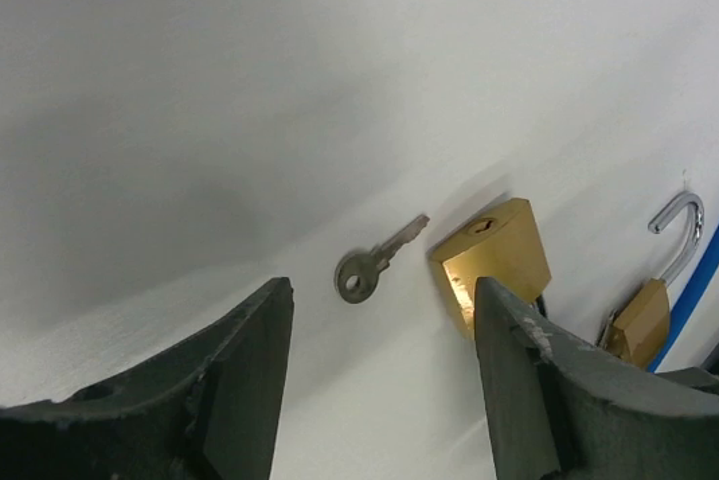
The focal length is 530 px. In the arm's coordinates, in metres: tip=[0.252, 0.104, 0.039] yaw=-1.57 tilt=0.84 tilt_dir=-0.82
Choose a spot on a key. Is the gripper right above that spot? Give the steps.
Key: pixel (356, 276)
Where the gripper would land: (319, 254)
Error right in the image: about 0.014 m
Error up in the image: about -0.012 m
Image right, in the arm's axes = (cos(yaw), sin(yaw)) = (cos(-1.57), sin(-1.57)) = (0.001, -1.000)
Image up, in the arm's axes = (-sin(yaw), cos(yaw)) = (1.000, 0.001)
Move = error right * image right + error up * image up = 0.014 * (0.001, -1.000) + (-0.012) * (1.000, 0.001) = (-0.012, -0.014) m
New position = tip + move = (0.252, 0.104) + (-0.012, -0.014) = (0.240, 0.090) m
Length of the move = sqrt((-0.012)^2 + (-0.014)^2) = 0.018 m
Lined up (within 0.02 m)? 0.018 < 0.02, so yes
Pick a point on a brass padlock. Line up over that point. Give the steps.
Brass padlock: pixel (499, 245)
Where the gripper would land: (319, 254)
Error right in the image: about 0.070 m
Error up in the image: about -0.010 m
Image right, in the arm's axes = (cos(yaw), sin(yaw)) = (cos(-1.57), sin(-1.57)) = (0.001, -1.000)
Image up, in the arm's axes = (-sin(yaw), cos(yaw)) = (1.000, 0.001)
Move = error right * image right + error up * image up = 0.070 * (0.001, -1.000) + (-0.010) * (1.000, 0.001) = (-0.010, -0.070) m
New position = tip + move = (0.252, 0.104) + (-0.010, -0.070) = (0.242, 0.034) m
Length of the move = sqrt((-0.010)^2 + (-0.070)^2) = 0.071 m
Lined up before the move (within 0.02 m)? 0.071 >= 0.02, so no
